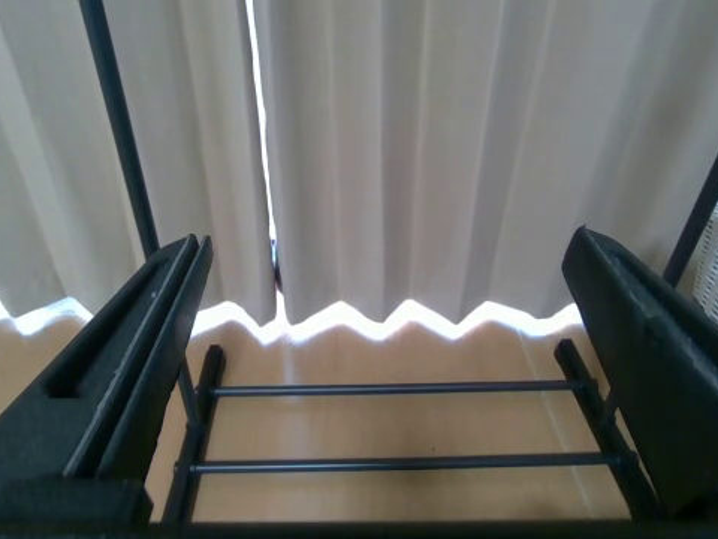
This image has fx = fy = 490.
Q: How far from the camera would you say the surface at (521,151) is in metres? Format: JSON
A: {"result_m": 0.877}
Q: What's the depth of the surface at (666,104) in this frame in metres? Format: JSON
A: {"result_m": 0.815}
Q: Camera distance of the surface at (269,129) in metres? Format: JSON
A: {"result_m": 0.824}
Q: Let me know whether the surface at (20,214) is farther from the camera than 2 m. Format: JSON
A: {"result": false}
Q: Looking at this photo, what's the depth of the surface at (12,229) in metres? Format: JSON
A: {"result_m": 0.963}
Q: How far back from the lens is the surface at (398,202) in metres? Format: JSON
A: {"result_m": 0.926}
